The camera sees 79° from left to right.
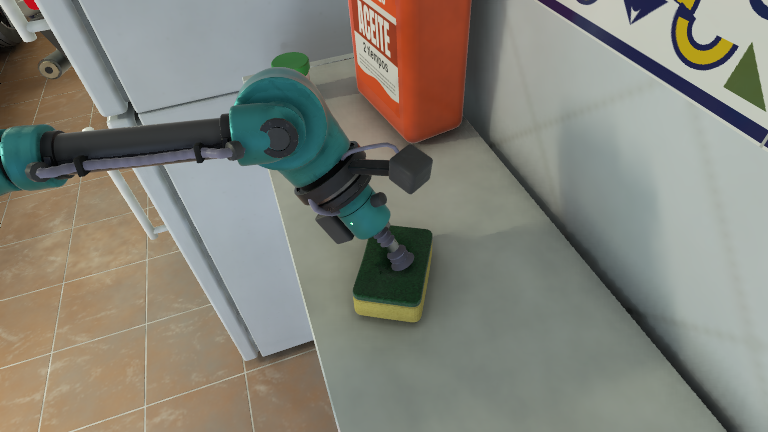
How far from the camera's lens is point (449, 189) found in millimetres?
566

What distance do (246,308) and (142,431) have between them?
0.585 m

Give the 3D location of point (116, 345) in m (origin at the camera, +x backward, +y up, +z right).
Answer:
(-1.803, -0.501, -1.034)

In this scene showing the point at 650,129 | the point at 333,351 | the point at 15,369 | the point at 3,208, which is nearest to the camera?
the point at 650,129

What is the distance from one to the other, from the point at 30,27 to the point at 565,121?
0.899 m

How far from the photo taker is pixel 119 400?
5.414 ft

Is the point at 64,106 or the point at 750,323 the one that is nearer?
the point at 750,323

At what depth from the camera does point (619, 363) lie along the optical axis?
15.92 inches

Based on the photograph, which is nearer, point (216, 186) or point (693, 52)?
point (693, 52)

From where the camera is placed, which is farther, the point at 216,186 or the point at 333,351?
the point at 216,186

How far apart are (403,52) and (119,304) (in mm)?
1877

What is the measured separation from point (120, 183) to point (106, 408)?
3.300ft

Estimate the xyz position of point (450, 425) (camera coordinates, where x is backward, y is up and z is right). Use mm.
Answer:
(-376, -169, 54)

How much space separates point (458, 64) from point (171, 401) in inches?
62.77

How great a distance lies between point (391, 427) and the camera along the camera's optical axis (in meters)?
0.378

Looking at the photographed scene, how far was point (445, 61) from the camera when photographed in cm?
55.6

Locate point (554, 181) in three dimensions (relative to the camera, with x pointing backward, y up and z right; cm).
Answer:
(-51.7, 3.8, 18.9)

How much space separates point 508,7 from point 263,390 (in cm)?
152.3

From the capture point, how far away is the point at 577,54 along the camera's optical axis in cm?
42.5

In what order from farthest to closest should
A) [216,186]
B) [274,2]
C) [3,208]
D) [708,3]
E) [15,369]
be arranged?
[3,208], [15,369], [216,186], [274,2], [708,3]

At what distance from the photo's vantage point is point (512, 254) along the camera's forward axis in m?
0.492

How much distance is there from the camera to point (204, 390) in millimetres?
1658

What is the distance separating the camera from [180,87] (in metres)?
0.932
